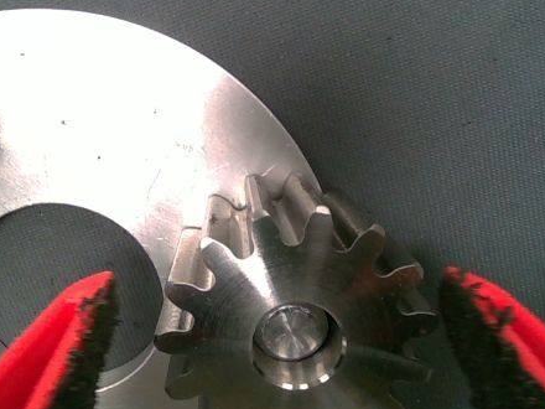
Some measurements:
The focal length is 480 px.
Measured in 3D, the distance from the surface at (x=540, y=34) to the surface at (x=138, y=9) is 96 mm.
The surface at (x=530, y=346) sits 78 mm from the camera.
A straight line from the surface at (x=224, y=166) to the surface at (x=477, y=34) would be 68 mm long.
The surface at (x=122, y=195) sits 109 mm from the camera.
